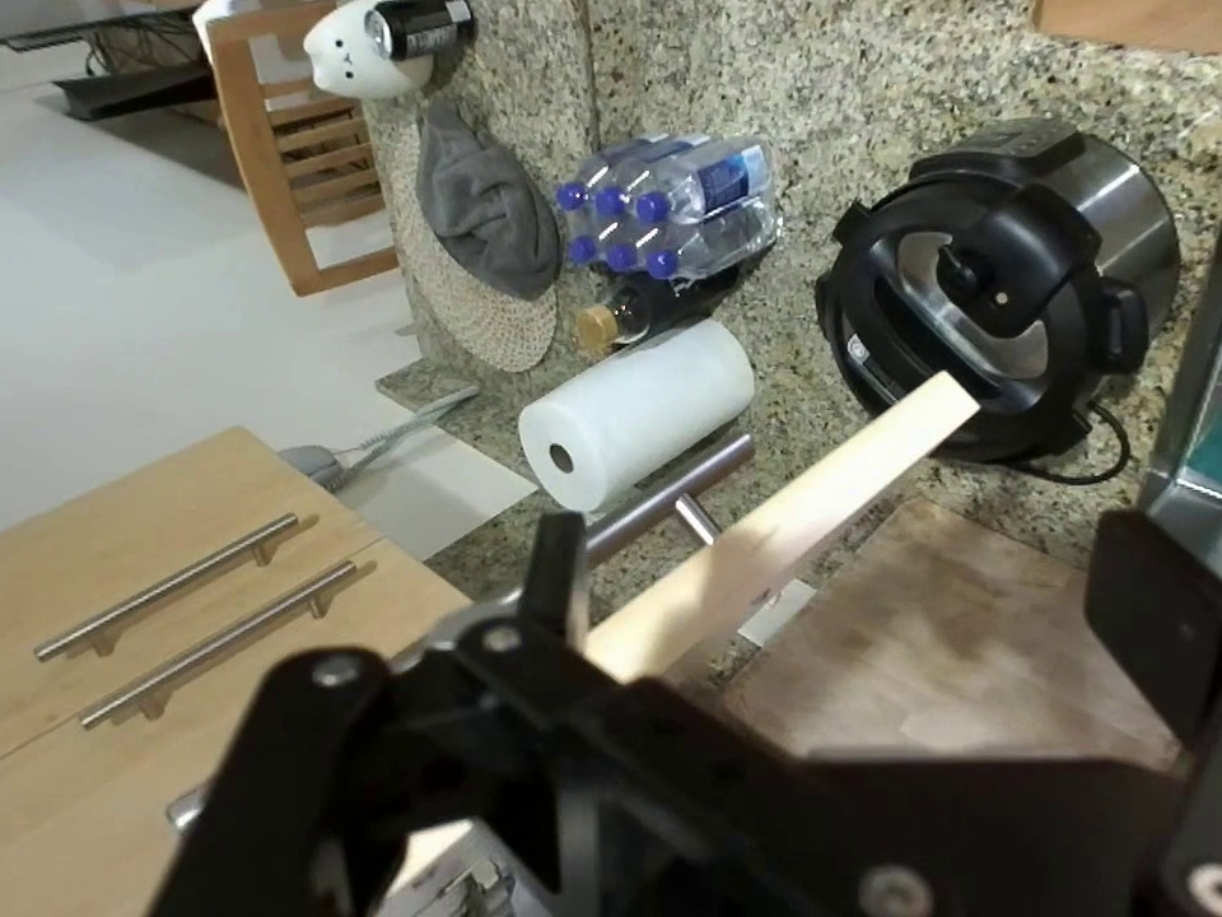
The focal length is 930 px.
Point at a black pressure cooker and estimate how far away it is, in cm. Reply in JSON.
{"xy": [1001, 282], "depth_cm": 66.5}
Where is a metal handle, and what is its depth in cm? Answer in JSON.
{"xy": [84, 634], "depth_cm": 68.3}
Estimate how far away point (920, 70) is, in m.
0.90
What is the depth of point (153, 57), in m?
2.94
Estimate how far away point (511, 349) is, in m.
1.43
